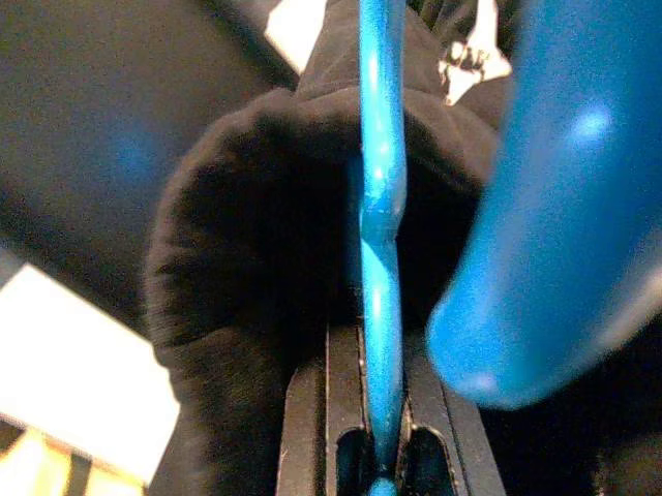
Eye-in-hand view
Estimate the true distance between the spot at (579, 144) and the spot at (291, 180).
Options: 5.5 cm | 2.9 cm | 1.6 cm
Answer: 5.5 cm
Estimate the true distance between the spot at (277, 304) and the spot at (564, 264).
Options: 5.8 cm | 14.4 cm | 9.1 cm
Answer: 5.8 cm
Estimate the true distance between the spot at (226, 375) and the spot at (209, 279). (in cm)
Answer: 1.8 cm
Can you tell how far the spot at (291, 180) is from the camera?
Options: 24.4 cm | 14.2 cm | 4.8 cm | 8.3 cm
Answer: 8.3 cm
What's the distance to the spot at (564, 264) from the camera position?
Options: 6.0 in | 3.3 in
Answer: 3.3 in
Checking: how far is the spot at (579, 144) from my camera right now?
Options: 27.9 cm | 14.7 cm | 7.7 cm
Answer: 7.7 cm
